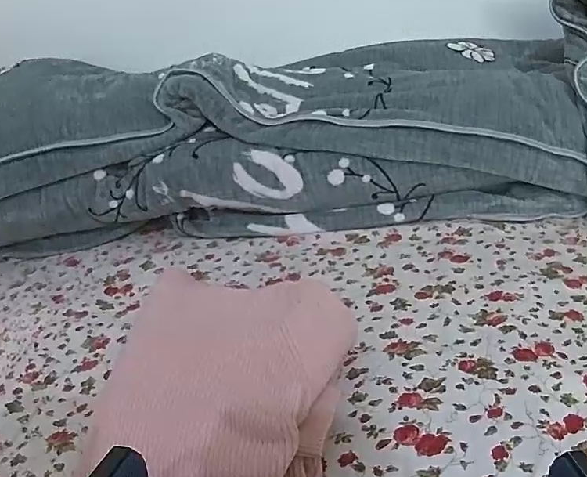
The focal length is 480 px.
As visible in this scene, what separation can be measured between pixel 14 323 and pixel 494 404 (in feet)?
1.951

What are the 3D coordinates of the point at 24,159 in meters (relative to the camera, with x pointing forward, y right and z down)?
(0.671, -0.422, -0.138)

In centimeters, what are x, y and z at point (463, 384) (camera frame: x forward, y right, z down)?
(36.1, 13.7, 11.7)

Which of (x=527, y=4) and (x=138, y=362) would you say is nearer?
(x=138, y=362)

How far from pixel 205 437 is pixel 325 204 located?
1.362 ft

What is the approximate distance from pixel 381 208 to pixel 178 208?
29.4 centimetres

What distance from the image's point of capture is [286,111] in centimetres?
71.1

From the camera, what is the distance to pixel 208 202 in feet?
2.222

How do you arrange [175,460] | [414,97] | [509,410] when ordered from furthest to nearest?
[414,97], [509,410], [175,460]

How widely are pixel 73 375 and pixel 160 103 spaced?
1.444ft

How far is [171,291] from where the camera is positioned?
49.1 cm

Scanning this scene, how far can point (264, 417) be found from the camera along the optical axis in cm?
30.1

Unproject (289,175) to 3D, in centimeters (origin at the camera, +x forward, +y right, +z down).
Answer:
(65.2, -0.6, -8.6)

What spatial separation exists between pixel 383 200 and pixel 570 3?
434mm

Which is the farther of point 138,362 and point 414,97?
point 414,97

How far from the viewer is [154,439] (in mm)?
297

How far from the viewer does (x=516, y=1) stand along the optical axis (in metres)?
0.792

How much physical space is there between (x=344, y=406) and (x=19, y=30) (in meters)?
1.129

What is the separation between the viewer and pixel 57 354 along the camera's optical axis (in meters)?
0.502

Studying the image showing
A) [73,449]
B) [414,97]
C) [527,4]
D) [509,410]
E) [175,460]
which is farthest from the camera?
[527,4]

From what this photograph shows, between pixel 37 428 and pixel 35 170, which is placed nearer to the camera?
pixel 37 428

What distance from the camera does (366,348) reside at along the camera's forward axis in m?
0.430

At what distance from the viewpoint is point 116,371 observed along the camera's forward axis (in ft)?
1.251
